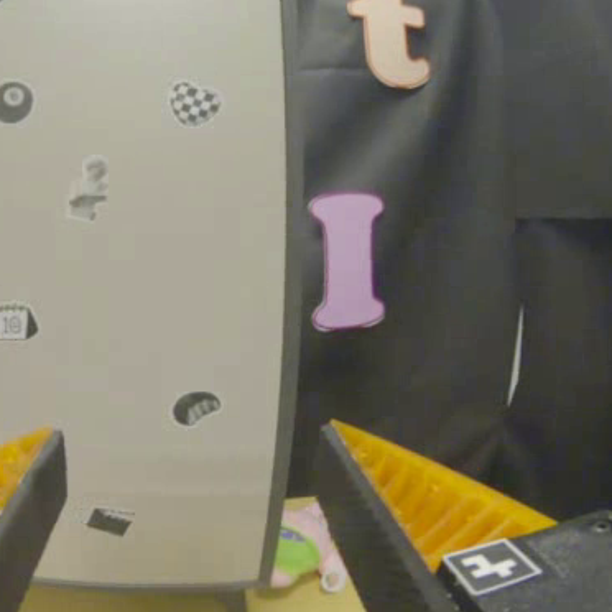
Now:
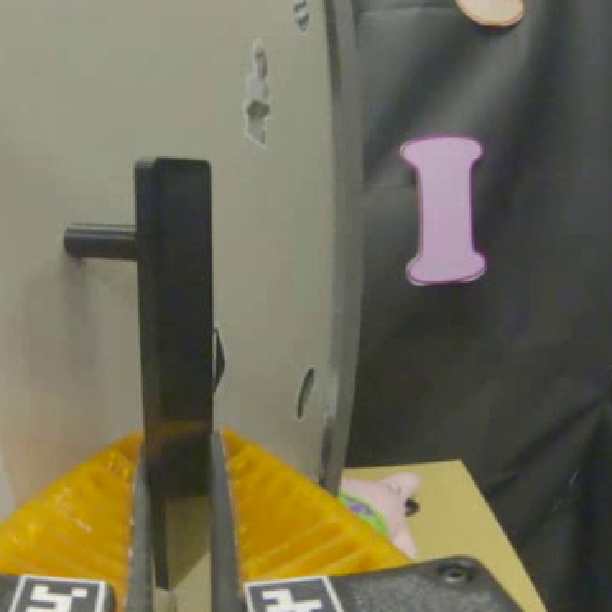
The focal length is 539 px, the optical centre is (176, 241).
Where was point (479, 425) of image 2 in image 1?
hidden
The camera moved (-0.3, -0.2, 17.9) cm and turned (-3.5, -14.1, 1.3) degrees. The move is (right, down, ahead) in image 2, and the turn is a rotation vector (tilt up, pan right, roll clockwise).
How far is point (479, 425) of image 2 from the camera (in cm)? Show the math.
In image 1: hidden, so can't triangulate
Estimated depth ≈ 51.6 cm
